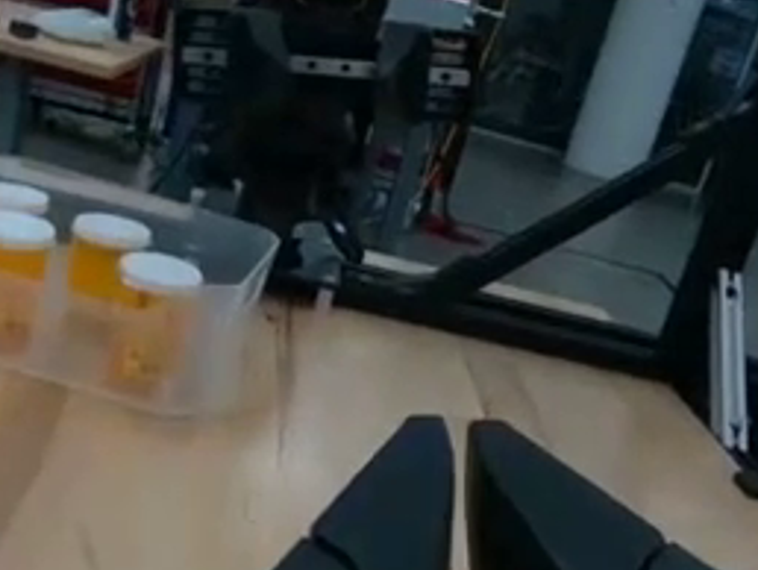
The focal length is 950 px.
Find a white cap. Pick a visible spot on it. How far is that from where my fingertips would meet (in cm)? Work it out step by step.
Where the fingertips would meet: pixel (469, 473), depth ≈ 11.0 cm
White cap: pixel (154, 271), depth ≈ 53.1 cm
Ahead = object depth - fingertip depth = 53.1 - 11.0 = 42.1 cm
Right of the fingertips ≈ -13.6 cm
Down from the fingertips ≈ -3.9 cm
Distance = √(ahead² + right² + down²) = √(42.1² + (-13.6)² + (-3.9)²) = 44.4 cm
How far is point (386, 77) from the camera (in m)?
0.578
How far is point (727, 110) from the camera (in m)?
0.768
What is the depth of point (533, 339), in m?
0.819
